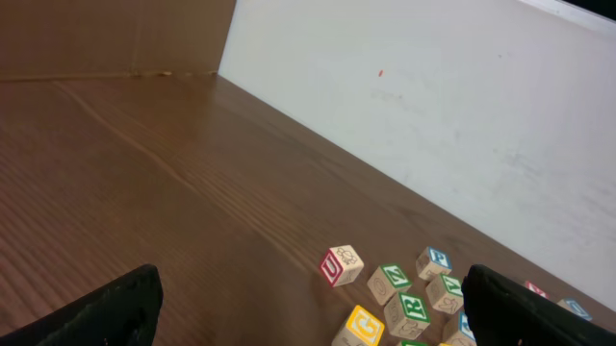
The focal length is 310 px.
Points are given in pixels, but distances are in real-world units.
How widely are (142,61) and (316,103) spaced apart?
0.336 metres

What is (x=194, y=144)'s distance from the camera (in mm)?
457

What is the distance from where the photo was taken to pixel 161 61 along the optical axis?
1.969 ft

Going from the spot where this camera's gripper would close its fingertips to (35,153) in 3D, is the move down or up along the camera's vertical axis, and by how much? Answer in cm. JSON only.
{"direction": "up", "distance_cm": 5.5}

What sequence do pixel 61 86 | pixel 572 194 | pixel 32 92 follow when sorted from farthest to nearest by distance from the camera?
pixel 572 194
pixel 61 86
pixel 32 92

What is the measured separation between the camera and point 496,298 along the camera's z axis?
79 mm

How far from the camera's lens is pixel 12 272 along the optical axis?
0.225 meters

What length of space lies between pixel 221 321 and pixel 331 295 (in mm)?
116

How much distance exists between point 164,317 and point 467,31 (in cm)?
57.2

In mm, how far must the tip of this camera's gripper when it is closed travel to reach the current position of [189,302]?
204

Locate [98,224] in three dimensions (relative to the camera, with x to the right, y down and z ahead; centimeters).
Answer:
(-19.5, 4.7, 28.5)

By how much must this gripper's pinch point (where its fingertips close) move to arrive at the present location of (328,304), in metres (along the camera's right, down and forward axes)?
(0.019, 0.097, 0.217)

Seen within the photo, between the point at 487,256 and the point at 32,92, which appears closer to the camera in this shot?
the point at 32,92

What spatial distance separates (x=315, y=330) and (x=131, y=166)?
10.82 inches

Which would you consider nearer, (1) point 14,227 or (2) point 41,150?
(1) point 14,227

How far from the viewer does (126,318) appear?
0.079 meters

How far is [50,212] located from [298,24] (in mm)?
527

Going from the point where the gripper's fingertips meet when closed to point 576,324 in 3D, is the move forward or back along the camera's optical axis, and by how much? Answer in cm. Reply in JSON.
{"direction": "back", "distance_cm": 3.5}

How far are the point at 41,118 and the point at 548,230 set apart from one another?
0.777 m

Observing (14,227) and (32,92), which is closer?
(14,227)

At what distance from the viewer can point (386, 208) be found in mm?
522

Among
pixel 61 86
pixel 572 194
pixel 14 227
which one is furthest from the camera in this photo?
pixel 572 194

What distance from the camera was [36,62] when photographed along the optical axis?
433 millimetres

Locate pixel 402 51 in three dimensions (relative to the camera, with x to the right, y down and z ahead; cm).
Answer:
(16.5, -21.9, 55.7)

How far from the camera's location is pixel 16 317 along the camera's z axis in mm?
204

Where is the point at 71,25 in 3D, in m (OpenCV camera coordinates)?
(-0.344, -0.214, 0.446)

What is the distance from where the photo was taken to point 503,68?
50.0cm
